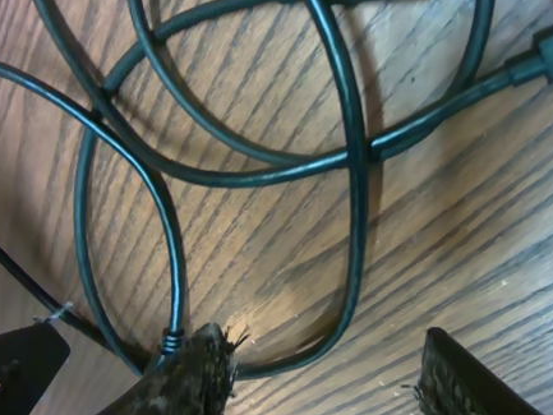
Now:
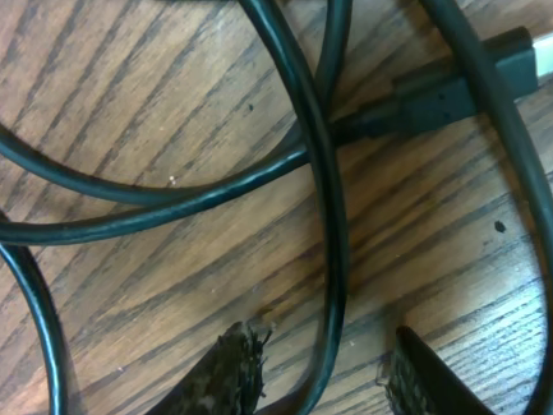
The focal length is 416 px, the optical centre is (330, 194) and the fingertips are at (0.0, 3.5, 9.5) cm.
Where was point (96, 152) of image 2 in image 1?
[285, 130]
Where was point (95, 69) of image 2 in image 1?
[287, 64]
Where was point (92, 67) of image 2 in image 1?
[285, 63]
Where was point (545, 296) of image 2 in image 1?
out of view
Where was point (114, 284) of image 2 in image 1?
[294, 240]
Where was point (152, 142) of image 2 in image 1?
[330, 117]
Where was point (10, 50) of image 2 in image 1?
[226, 59]
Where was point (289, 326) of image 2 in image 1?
[444, 269]
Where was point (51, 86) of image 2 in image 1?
[254, 82]
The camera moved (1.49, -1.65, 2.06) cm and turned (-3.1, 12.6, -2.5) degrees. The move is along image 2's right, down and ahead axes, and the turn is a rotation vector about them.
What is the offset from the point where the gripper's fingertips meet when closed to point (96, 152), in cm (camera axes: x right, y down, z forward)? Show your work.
Match in image 1: (285, 130)
Lens distortion: small
Corrected for the turn = (285, 130) rotated by (3.1, -12.6, 2.5) degrees = (191, 99)
Disparity in x = 191 - 96 = 95 px
Pixels from centre = 191 - 330 = -139 px
Depth = (focal length * move right - pixels from centre * move ahead) / disparity = (416 * 1.49 - (-139) * 2.06) / 95 = (619.84 - (-286.34)) / 95 = 906.18 / 95 = 9.5 cm
Right of the camera = (x - centre x) * depth / focal length = (96 - 330) * 9.5 / 416 = -5.3 cm
Down from the camera = (y - centre y) * depth / focal length = (152 - 194) * 9.5 / 416 = -1.0 cm
From the fingertips = (right, down, depth) - fingertips = (-5.3, -1.0, 9.5) - (0.0, 3.5, 9.5) = (-5.3, -4.5, 0.0) cm
Between the fingers? no
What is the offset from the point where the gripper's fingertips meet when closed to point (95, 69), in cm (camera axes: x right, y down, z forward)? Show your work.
Match in image 1: (287, 64)
Lens distortion: small
Corrected for the turn = (287, 64) rotated by (3.1, -12.6, 2.5) degrees = (196, 28)
Disparity in x = 196 - 95 = 101 px
Pixels from centre = 196 - 330 = -134 px
Depth = (focal length * move right - pixels from centre * move ahead) / disparity = (416 * 1.49 - (-134) * 2.06) / 101 = (619.84 - (-276.04)) / 101 = 895.88 / 101 = 8.9 cm
Right of the camera = (x - centre x) * depth / focal length = (95 - 330) * 8.9 / 416 = -5.0 cm
Down from the camera = (y - centre y) * depth / focal length = (69 - 194) * 8.9 / 416 = -2.7 cm
From the fingertips = (right, down, depth) - fingertips = (-5.0, -2.7, 8.9) - (0.0, 3.5, 9.5) = (-5.0, -6.2, -0.6) cm
Between the fingers? no
